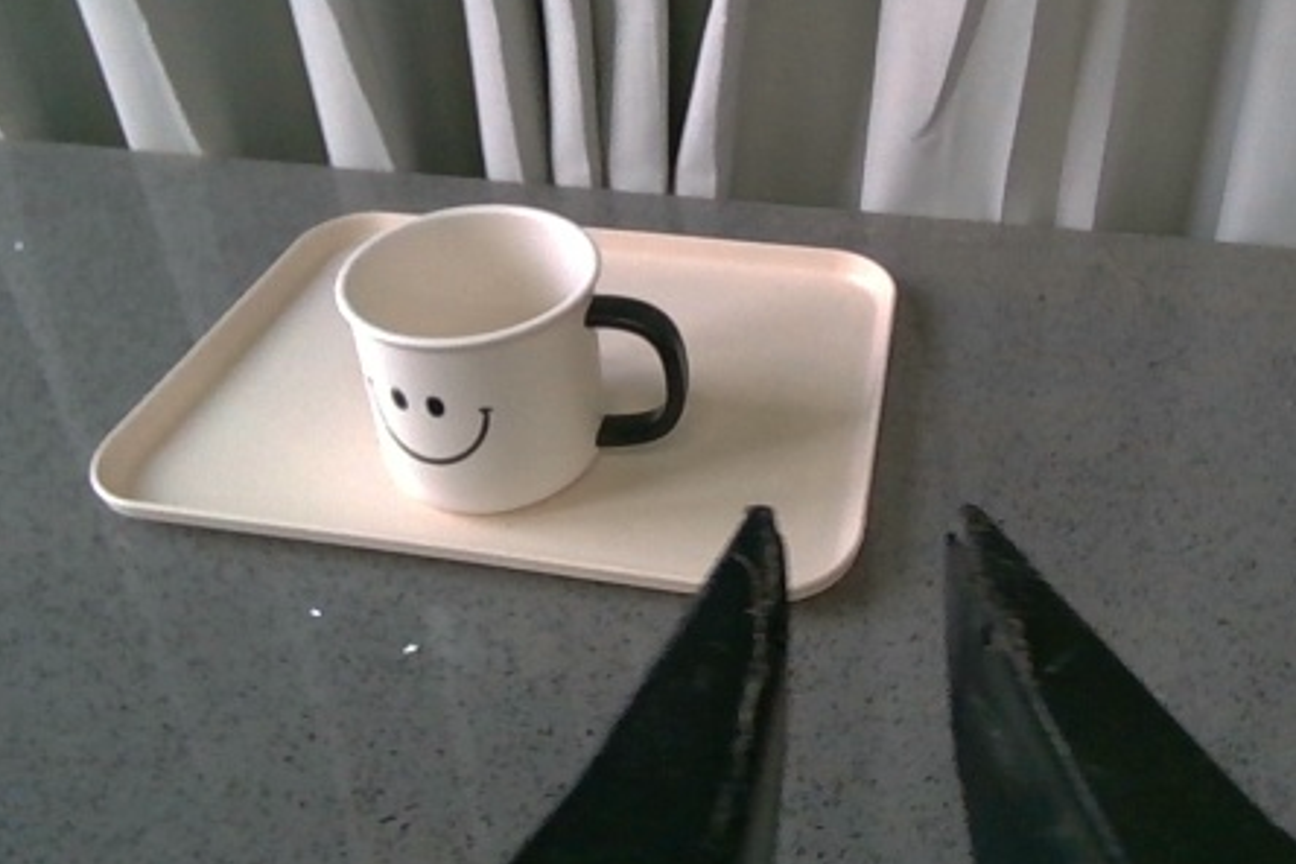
the mug width estimate:
10.8 centimetres
the mug z distance from camera:
49.1 centimetres
